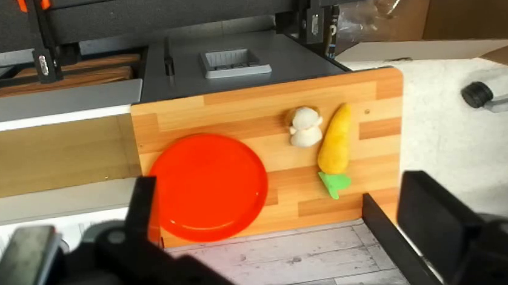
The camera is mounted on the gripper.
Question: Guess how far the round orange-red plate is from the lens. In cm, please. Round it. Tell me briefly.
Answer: Around 69 cm.

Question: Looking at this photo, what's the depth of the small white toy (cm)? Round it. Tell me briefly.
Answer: Roughly 63 cm.

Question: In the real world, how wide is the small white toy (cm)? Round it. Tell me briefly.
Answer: Looks like 4 cm.

